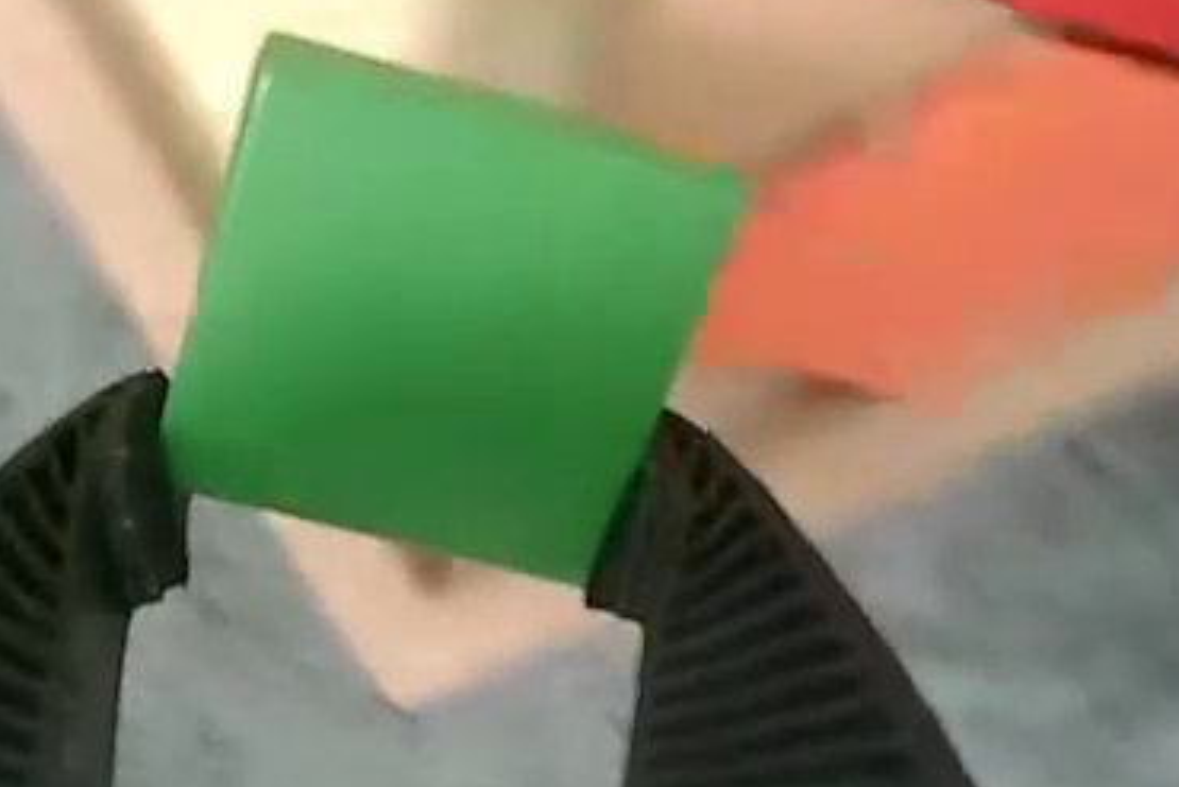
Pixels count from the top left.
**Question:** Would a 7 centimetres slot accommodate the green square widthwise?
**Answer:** Yes

